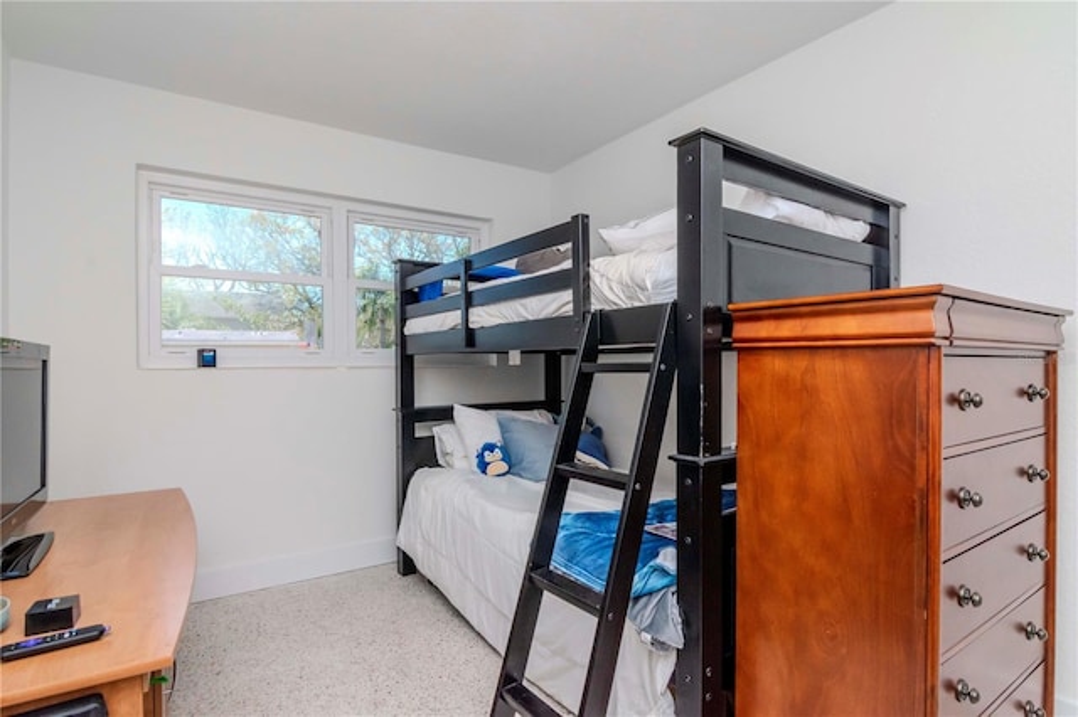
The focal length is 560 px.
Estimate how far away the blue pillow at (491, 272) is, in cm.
267.6
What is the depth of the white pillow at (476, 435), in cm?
293.4
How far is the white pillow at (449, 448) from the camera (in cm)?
300.0
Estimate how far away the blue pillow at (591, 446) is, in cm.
303.7
